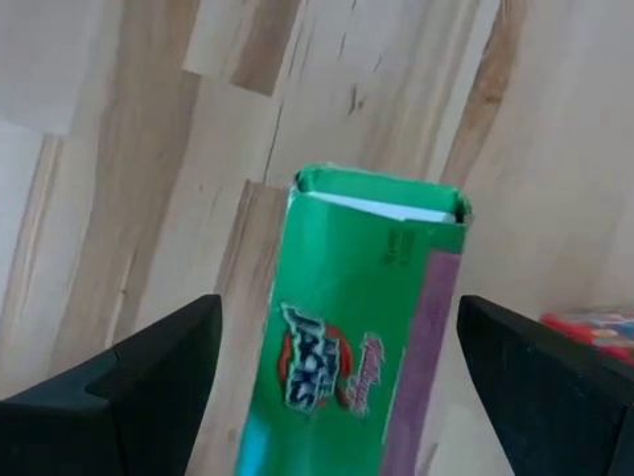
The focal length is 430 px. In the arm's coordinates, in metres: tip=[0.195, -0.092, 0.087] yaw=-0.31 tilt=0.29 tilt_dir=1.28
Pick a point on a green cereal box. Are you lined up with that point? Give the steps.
Green cereal box: at (357, 345)
Where the gripper would land: (345, 316)
Gap right in the image ≈ 0.000 m
Gap up in the image ≈ 0.000 m
Image right, in the arm's axes = (cos(yaw), sin(yaw)) = (cos(-0.31), sin(-0.31)) = (0.952, -0.305)
Image up, in the arm's axes = (-sin(yaw), cos(yaw)) = (0.305, 0.952)
Move = gap right × image right + gap up × image up = 0.000 × (0.952, -0.305) + 0.000 × (0.305, 0.952) = (0.000, 0.000) m
New position = tip + move = (0.195, -0.092) + (0.000, 0.000) = (0.195, -0.092) m
Distance to move = √(0.000² + 0.000²) = 0.000 m
Lined up (within 0.02 m)? 0.000 < 0.02, so yes
